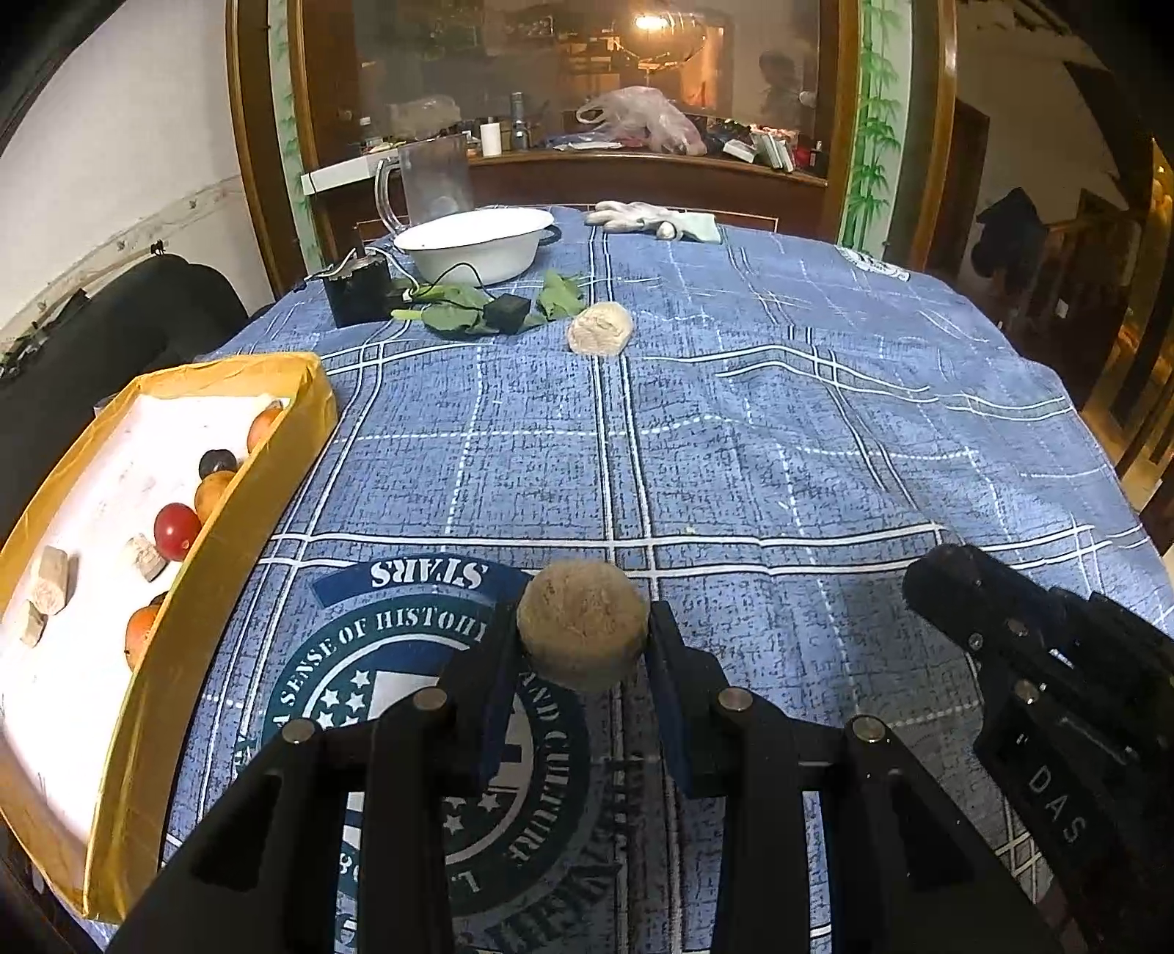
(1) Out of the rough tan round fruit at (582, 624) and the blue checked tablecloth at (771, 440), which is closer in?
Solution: The rough tan round fruit.
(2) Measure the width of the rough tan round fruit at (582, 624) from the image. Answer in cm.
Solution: 3.0 centimeters.
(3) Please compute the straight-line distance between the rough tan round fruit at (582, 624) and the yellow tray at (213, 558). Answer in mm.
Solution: 156 millimeters.
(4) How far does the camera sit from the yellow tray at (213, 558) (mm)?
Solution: 139 millimeters.
